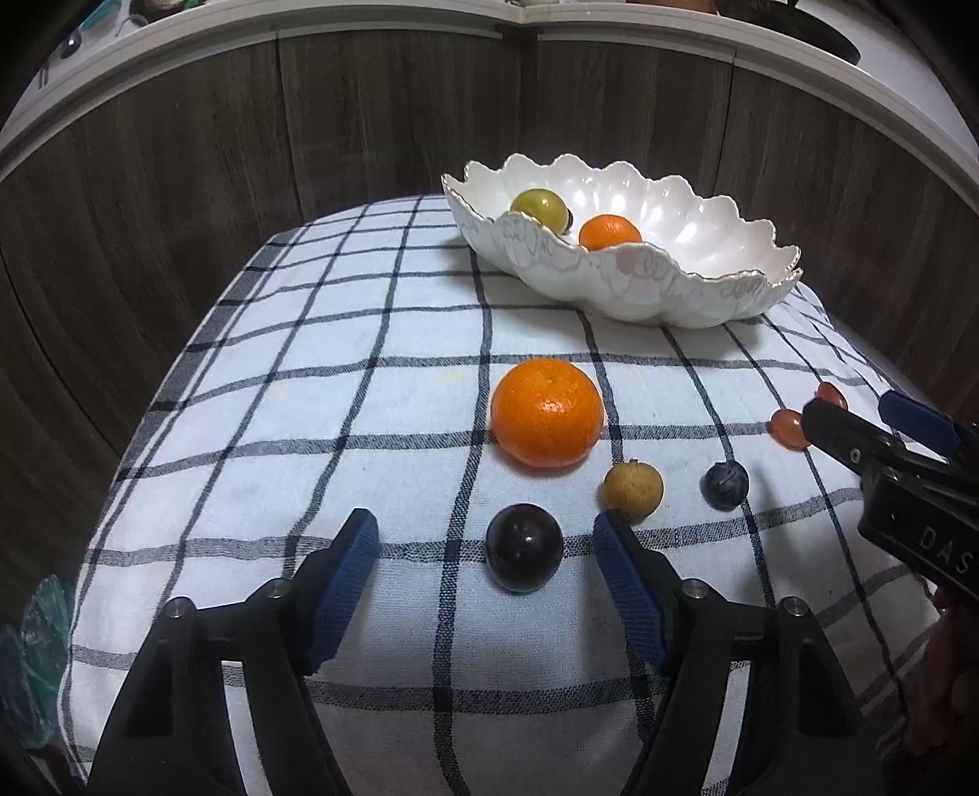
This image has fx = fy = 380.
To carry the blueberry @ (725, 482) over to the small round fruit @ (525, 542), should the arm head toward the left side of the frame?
yes

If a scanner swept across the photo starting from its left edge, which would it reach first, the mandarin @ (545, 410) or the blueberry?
the mandarin

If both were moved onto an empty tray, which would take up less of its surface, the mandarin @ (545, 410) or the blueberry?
the blueberry

